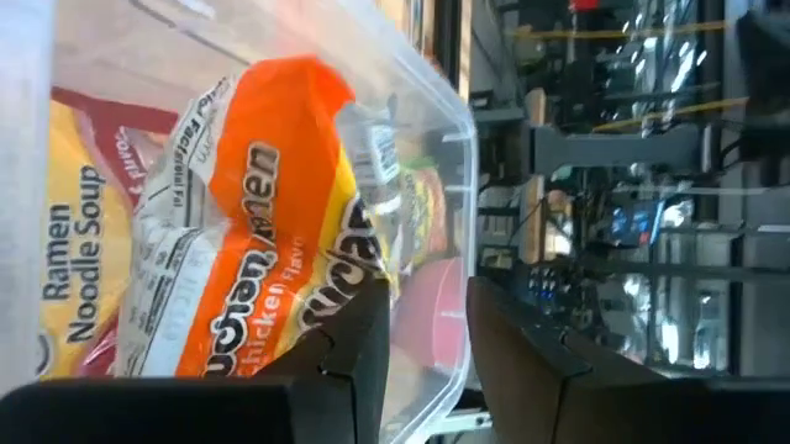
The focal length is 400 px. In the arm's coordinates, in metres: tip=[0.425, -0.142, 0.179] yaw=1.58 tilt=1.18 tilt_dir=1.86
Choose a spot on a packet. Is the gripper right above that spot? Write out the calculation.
Packet: pixel (259, 246)
Spot straight below the gripper: (127, 262)
Offset right in the image ≈ -0.016 m (measured in the arm's xy plane; from this camera angle, the point appears right of the landing spot)
Offset up in the image ≈ 0.013 m
Image right, in the arm's axes = (cos(yaw), sin(yaw)) = (cos(1.58), sin(1.58)) = (-0.009, 1.000)
Image up, in the arm's axes = (-sin(yaw), cos(yaw)) = (-1.000, -0.009)
Move = offset right * image right + offset up * image up = -0.016 * (-0.009, 1.000) + 0.013 * (-1.000, -0.009) = (-0.013, -0.016) m
New position = tip + move = (0.425, -0.142) + (-0.013, -0.016) = (0.412, -0.158) m
Length of the move = sqrt((-0.013)^2 + (-0.016)^2) = 0.021 m
Lined up (within 0.02 m)? 0.021 >= 0.02, so no
